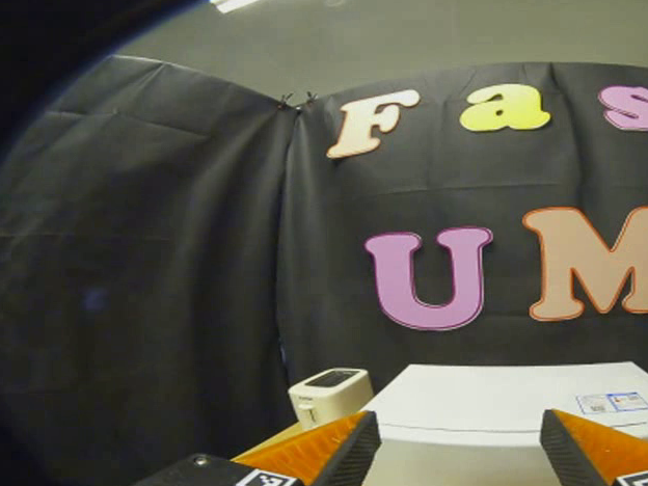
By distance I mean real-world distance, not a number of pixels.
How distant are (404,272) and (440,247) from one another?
0.373 ft

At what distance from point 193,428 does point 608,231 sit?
1107 millimetres

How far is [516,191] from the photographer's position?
66.2cm

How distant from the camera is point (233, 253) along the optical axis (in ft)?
2.918

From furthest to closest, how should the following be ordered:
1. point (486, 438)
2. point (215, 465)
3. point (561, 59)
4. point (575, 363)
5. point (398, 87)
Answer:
point (398, 87)
point (561, 59)
point (575, 363)
point (486, 438)
point (215, 465)

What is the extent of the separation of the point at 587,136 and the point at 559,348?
0.592 metres

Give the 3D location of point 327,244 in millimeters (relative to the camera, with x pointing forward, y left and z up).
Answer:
(943, -10, -5)

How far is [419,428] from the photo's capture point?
29.1cm

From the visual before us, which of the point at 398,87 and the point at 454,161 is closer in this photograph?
the point at 454,161

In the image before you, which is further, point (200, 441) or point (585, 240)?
point (200, 441)

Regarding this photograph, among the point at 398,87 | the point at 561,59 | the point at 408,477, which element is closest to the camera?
the point at 408,477

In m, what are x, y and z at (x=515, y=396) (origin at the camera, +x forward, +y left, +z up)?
(0.323, -0.231, -0.223)

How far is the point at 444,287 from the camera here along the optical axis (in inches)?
28.38

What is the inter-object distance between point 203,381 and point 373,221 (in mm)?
640

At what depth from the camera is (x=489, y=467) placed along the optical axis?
0.233 m

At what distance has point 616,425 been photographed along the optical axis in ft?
0.587

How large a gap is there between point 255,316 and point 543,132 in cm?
93.5

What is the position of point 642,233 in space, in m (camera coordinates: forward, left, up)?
(0.467, -0.665, 0.058)

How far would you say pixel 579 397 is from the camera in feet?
0.886

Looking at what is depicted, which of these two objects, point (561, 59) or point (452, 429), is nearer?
point (452, 429)

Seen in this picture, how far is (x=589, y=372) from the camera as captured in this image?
1.127 feet

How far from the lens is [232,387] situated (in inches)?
30.95

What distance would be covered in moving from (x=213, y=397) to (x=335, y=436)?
2.529 feet
